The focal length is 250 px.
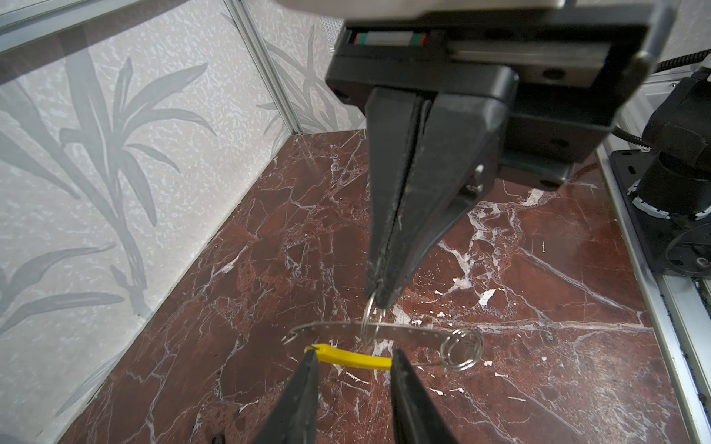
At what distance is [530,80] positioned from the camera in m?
0.080

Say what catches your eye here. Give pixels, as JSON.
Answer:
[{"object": "keyring", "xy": [404, 332]}, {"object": "yellow segment", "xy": [346, 358]}]

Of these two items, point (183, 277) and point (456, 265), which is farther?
point (183, 277)

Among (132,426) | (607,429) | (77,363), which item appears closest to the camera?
(607,429)

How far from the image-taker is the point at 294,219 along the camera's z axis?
522 millimetres

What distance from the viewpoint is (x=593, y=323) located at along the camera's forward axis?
270 mm

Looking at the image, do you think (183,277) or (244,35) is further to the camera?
(244,35)

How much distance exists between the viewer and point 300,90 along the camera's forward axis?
74.0 cm

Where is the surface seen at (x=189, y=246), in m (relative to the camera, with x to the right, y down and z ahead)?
(-0.371, 0.054, 0.561)

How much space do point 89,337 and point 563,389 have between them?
2.228ft

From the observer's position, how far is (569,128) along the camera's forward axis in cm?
8.1

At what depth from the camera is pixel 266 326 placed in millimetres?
386

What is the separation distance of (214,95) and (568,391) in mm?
787

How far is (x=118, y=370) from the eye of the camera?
41.4 centimetres

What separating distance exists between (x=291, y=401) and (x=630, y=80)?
0.396ft

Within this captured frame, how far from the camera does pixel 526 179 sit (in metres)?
0.113

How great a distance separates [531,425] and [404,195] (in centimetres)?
28.3

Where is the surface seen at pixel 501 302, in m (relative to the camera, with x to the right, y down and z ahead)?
(0.183, 0.095, 0.310)
